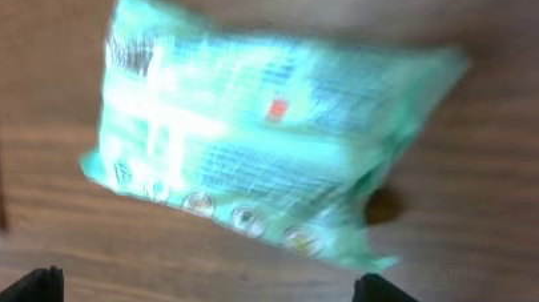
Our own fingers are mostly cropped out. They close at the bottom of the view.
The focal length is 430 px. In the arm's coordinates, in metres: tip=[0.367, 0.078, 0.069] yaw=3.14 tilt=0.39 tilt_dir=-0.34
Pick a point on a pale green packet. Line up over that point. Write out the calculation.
Pale green packet: at (260, 124)
Spot straight below the gripper: (268, 194)
Gap right in the picture ≈ -0.004 m
Gap up in the picture ≈ 0.024 m
Picture right, in the arm's axes = (cos(yaw), sin(yaw)) = (cos(3.14), sin(3.14)) = (-1.000, 0.002)
Picture up, in the arm's axes = (-sin(yaw), cos(yaw)) = (-0.002, -1.000)
Move = gap right · picture right + gap up · picture up = -0.004 · (-1.000, 0.002) + 0.024 · (-0.002, -1.000) = (0.004, -0.024) m
Target = tip + move = (0.367, 0.078) + (0.004, -0.024) = (0.371, 0.054) m
Distance to move = √(0.004² + (-0.024)²) = 0.024 m
Already lined up (within 0.02 m)? 0.024 ≥ 0.02, so no
